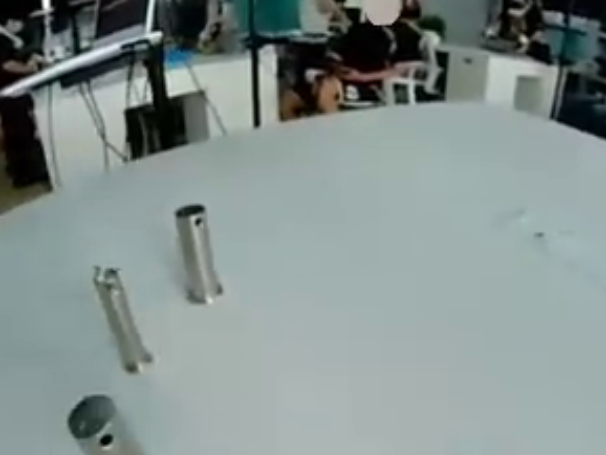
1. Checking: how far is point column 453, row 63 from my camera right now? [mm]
3281 millimetres from the camera.
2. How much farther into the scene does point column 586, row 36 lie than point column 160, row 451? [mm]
3013 millimetres.
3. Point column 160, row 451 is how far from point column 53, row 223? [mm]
They're about 355 millimetres apart.
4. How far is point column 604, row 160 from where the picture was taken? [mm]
It's roughly 639 millimetres from the lens.
